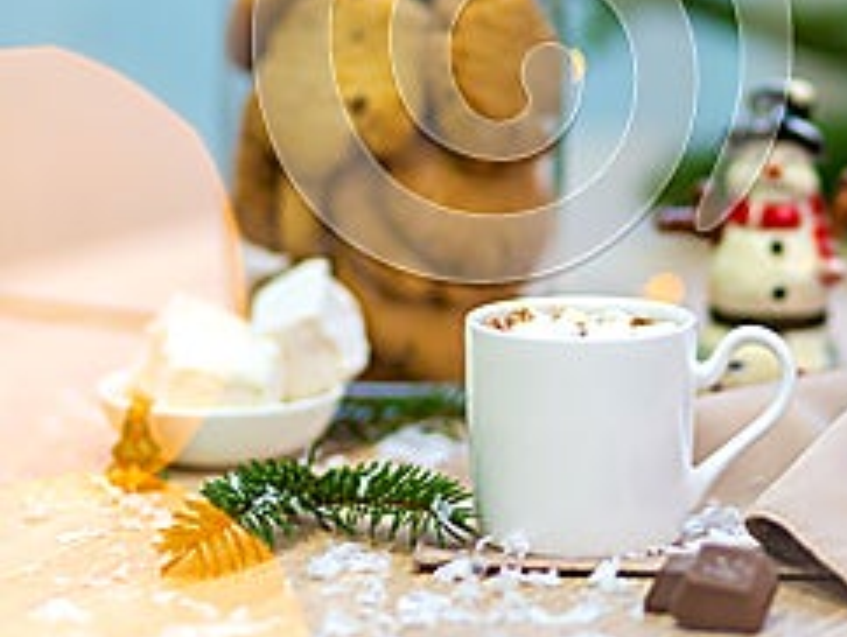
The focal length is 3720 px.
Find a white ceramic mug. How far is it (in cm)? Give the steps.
Location: (596, 425)
Opposite edges: (470, 456), (792, 379)
Size in the image = √((792 − 470)² + (456 − 379)²) = 331 px
Actual size ≈ 8.6 cm
Distance = focal length × actual size / size in the image = 3720 × 8.6 / 331 = 96.7 cm
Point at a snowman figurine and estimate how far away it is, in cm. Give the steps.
Location: (775, 232)
Opposite edges: (764, 379), (785, 85)
Size in the image = √((785 − 764)² + (379 − 85)²) = 295 px
Actual size ≈ 8.8 cm
Distance = focal length × actual size / size in the image = 3720 × 8.8 / 295 = 111.0 cm
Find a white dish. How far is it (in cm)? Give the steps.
Location: (225, 425)
Opposite edges: (110, 421), (323, 428)
Size in the image = √((323 − 110)² + (428 − 421)²) = 213 px
Actual size ≈ 6.1 cm
Distance = focal length × actual size / size in the image = 3720 × 6.1 / 213 = 106.5 cm
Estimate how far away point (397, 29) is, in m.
1.114
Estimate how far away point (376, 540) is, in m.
0.983
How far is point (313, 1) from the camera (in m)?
1.129
